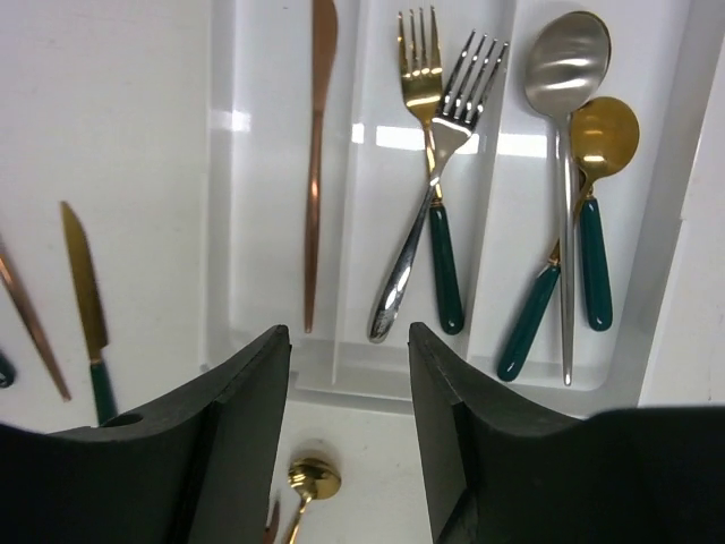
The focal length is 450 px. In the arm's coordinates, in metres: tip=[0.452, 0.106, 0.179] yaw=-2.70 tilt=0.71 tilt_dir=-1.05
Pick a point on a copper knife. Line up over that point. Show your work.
Copper knife: at (317, 147)
Where the gripper would land: (372, 267)
Error right in the picture ≈ -0.033 m
Error up in the picture ≈ 0.075 m
Picture right, in the arm's axes = (cos(yaw), sin(yaw)) = (cos(-2.70), sin(-2.70)) = (-0.904, -0.427)
Picture up, in the arm's axes = (-sin(yaw), cos(yaw)) = (0.427, -0.904)
Move = error right * picture right + error up * picture up = -0.033 * (-0.904, -0.427) + 0.075 * (0.427, -0.904) = (0.062, -0.054) m
Target = tip + move = (0.452, 0.106) + (0.062, -0.054) = (0.514, 0.052) m
Length of the move = sqrt(0.062^2 + (-0.054)^2) = 0.082 m
Lined up to begin with (within 0.02 m)? 0.082 >= 0.02, so no
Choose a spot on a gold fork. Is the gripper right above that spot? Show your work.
Gold fork: at (421, 79)
Where the gripper would land: (372, 267)
Error right in the picture ≈ 0.030 m
Error up in the picture ≈ 0.112 m
Picture right, in the arm's axes = (cos(yaw), sin(yaw)) = (cos(-2.70), sin(-2.70)) = (-0.904, -0.427)
Picture up, in the arm's axes = (-sin(yaw), cos(yaw)) = (0.427, -0.904)
Move = error right * picture right + error up * picture up = 0.030 * (-0.904, -0.427) + 0.112 * (0.427, -0.904) = (0.021, -0.114) m
Target = tip + move = (0.452, 0.106) + (0.021, -0.114) = (0.473, -0.008) m
Length of the move = sqrt(0.021^2 + (-0.114)^2) = 0.116 m
Lined up (within 0.02 m)? 0.116 >= 0.02, so no
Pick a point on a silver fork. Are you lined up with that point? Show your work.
Silver fork: at (453, 113)
Where the gripper would land: (372, 267)
Error right in the picture ≈ 0.048 m
Error up in the picture ≈ 0.093 m
Picture right, in the arm's axes = (cos(yaw), sin(yaw)) = (cos(-2.70), sin(-2.70)) = (-0.904, -0.427)
Picture up, in the arm's axes = (-sin(yaw), cos(yaw)) = (0.427, -0.904)
Move = error right * picture right + error up * picture up = 0.048 * (-0.904, -0.427) + 0.093 * (0.427, -0.904) = (-0.004, -0.105) m
Target = tip + move = (0.452, 0.106) + (-0.004, -0.105) = (0.448, 0.001) m
Length of the move = sqrt((-0.004)^2 + (-0.105)^2) = 0.105 m
Lined up (within 0.02 m)? 0.105 >= 0.02, so no
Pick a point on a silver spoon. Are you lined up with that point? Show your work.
Silver spoon: at (566, 68)
Where the gripper would land: (372, 267)
Error right in the picture ≈ 0.108 m
Error up in the picture ≈ 0.114 m
Picture right, in the arm's axes = (cos(yaw), sin(yaw)) = (cos(-2.70), sin(-2.70)) = (-0.904, -0.427)
Picture up, in the arm's axes = (-sin(yaw), cos(yaw)) = (0.427, -0.904)
Move = error right * picture right + error up * picture up = 0.108 * (-0.904, -0.427) + 0.114 * (0.427, -0.904) = (-0.049, -0.149) m
Target = tip + move = (0.452, 0.106) + (-0.049, -0.149) = (0.403, -0.043) m
Length of the move = sqrt((-0.049)^2 + (-0.149)^2) = 0.157 m
Lined up (within 0.02 m)? 0.157 >= 0.02, so no
